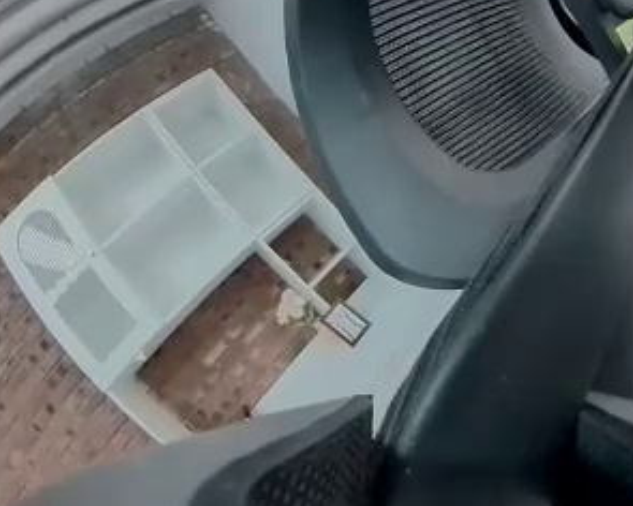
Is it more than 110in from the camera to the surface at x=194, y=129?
no

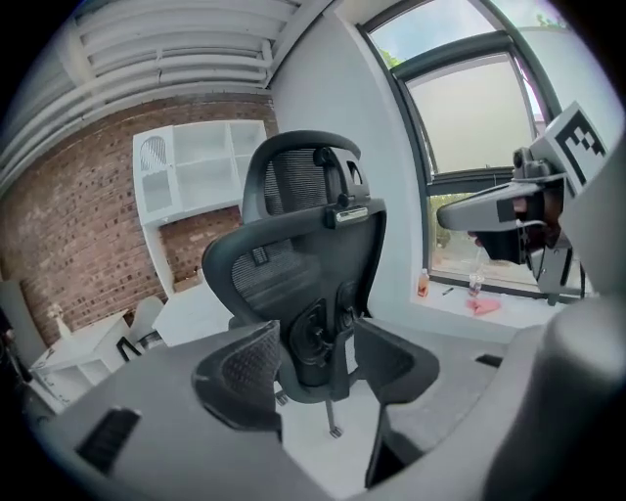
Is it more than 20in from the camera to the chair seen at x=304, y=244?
no

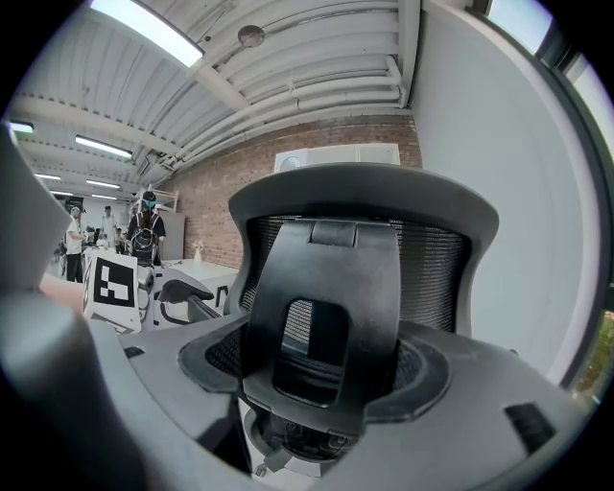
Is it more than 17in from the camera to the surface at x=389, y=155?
yes

